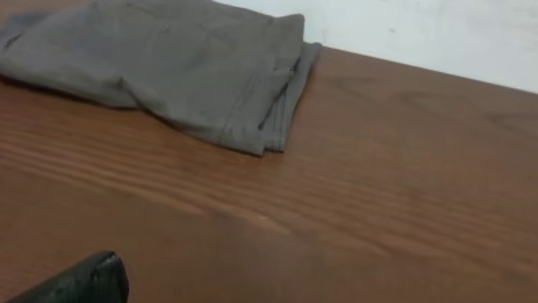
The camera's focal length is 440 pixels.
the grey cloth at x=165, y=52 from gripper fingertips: 39 cm
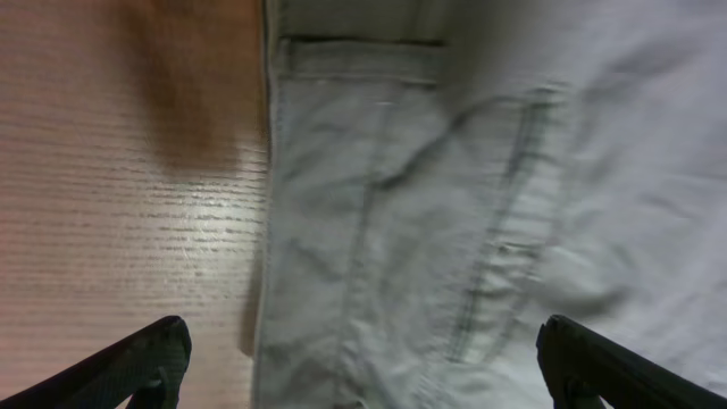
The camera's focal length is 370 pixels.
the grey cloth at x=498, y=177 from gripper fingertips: 11 cm
